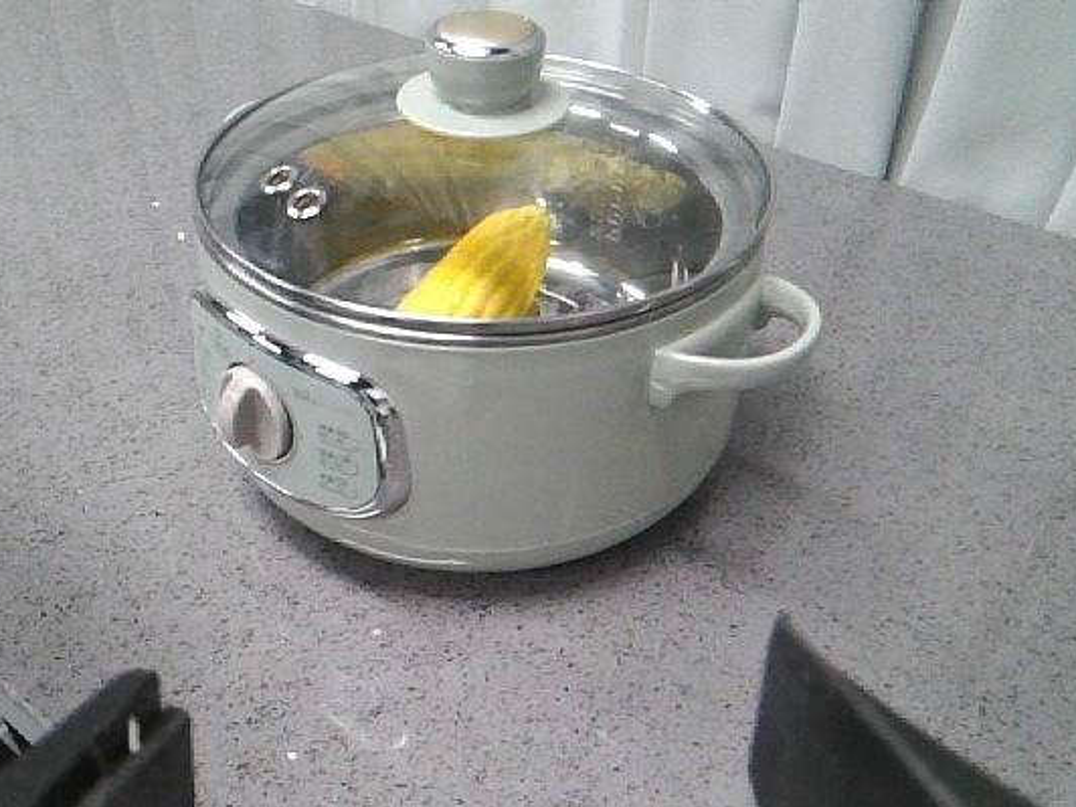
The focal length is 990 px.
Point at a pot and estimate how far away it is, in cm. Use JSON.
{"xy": [445, 443], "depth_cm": 35.9}
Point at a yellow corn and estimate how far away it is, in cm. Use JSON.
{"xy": [486, 278], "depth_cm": 44.5}
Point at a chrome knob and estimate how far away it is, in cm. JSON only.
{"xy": [253, 419], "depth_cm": 37.9}
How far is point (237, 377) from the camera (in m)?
0.376
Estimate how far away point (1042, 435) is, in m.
0.505
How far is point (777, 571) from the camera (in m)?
0.437
